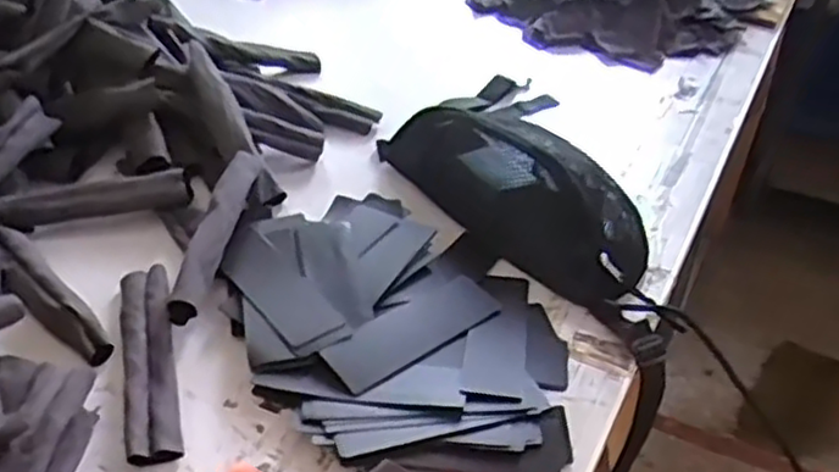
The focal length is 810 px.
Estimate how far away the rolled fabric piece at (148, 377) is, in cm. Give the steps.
Opposite edges: (138, 271), (156, 464)
True size ≈ 13.9 cm
Size in pixels = sqrt((156 - 138)^2 + (464 - 271)^2) = 194 px
Distance from the camera = focal length * true size / size in pixels = 810 * 13.9 / 194 = 58.0 cm
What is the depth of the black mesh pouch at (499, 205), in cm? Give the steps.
Opposite edges: (416, 112), (640, 281)
True size ≈ 25.7 cm
Size in pixels = sqrt((640 - 416)^2 + (281 - 112)^2) = 281 px
Distance from the camera = focal length * true size / size in pixels = 810 * 25.7 / 281 = 74.1 cm
